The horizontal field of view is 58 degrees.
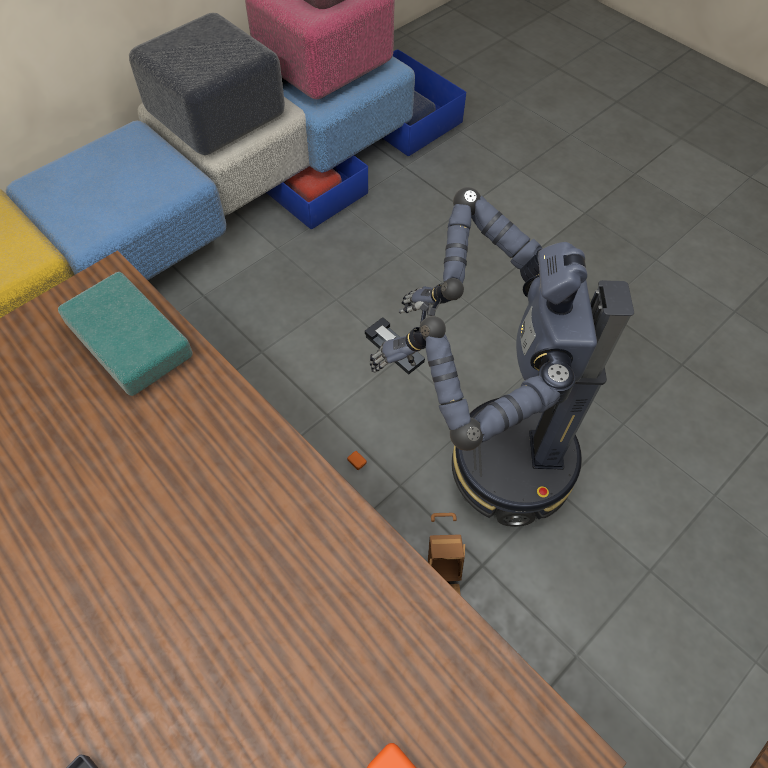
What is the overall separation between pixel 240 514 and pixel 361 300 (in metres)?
1.808

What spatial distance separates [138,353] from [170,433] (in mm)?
292

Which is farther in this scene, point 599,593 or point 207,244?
point 207,244

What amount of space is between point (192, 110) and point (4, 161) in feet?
3.799

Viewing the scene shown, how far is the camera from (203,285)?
3.705m

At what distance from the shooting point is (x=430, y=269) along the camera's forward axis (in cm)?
378.9

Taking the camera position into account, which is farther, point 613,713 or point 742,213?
point 742,213

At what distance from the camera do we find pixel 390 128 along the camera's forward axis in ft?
13.249

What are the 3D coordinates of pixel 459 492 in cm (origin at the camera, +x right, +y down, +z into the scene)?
(33.8, 48.6, 308.5)

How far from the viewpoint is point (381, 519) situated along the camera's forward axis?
2.096 metres

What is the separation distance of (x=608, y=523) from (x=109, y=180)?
283.7 cm

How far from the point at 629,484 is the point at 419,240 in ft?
5.735

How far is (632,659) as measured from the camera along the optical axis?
2.716m

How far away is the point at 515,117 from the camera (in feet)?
14.776

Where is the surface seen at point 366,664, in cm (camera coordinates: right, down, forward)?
(-4.8, 76.3, 187.3)

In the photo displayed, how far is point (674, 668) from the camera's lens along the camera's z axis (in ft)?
8.859

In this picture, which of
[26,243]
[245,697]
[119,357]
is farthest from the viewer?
[26,243]

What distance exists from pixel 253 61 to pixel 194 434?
2.018m

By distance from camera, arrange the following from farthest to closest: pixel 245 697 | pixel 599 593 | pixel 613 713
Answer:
pixel 599 593 > pixel 613 713 > pixel 245 697

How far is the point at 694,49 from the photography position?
4936mm

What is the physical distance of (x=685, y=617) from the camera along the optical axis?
2806mm

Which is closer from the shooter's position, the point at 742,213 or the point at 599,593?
the point at 599,593

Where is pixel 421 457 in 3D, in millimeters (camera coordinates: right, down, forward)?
(173, 339, 3175)
